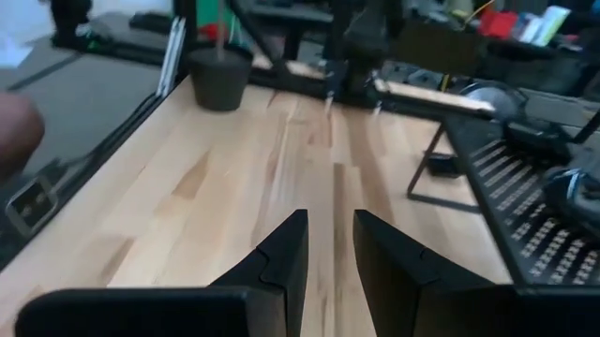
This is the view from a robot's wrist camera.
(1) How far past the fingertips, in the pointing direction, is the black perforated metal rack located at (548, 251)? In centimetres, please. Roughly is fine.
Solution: 10
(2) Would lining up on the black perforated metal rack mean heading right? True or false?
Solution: true
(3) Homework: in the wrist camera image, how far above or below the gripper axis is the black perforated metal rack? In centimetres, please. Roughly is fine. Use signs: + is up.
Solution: -8
